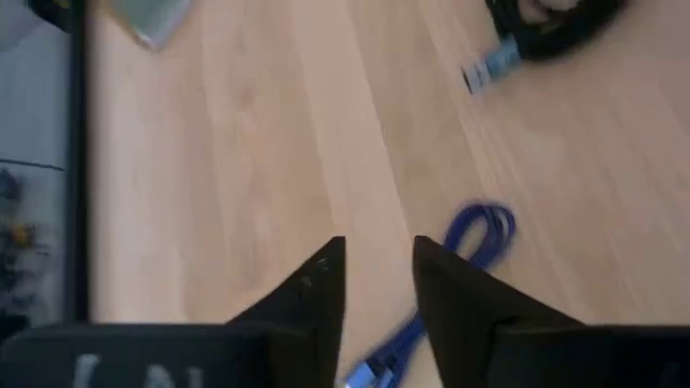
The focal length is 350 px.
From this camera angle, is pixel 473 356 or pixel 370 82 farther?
pixel 370 82

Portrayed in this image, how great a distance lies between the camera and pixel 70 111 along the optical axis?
367 mm

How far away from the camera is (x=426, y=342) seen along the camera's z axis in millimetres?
195

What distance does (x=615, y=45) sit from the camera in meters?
0.181

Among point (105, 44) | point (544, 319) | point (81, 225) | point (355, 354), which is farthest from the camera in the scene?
point (105, 44)

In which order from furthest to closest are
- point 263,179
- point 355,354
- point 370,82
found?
point 263,179 → point 370,82 → point 355,354

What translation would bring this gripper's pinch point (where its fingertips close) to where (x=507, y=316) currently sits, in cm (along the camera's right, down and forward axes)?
(1.8, 0.2, -4.9)

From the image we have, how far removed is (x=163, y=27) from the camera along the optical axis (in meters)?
0.342

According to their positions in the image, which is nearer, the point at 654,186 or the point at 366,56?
the point at 654,186

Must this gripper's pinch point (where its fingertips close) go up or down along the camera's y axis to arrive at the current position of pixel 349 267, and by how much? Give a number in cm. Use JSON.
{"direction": "down", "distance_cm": 2.6}

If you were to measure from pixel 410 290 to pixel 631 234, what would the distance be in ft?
0.368

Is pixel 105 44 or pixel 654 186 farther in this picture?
pixel 105 44

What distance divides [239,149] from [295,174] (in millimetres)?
60

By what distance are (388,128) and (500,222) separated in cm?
9.0

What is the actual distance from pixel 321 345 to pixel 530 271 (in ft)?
0.496

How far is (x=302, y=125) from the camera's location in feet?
0.847

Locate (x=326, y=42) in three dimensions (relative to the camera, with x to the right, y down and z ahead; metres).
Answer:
(-0.016, -0.116, 0.262)

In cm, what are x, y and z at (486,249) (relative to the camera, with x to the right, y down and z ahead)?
(7.5, 2.8, 18.8)

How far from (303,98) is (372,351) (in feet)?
0.594

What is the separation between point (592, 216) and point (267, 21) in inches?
10.76

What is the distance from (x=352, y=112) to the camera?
242 mm

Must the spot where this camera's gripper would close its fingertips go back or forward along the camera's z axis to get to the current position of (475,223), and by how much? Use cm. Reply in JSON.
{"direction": "forward", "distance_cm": 8.5}

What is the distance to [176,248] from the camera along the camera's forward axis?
0.292 metres

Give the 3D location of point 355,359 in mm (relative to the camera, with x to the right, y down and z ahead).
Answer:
(4, 98, 211)

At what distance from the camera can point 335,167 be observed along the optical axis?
0.787 ft

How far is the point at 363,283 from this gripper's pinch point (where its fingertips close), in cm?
11.3

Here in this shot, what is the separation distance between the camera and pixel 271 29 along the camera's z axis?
0.288 metres
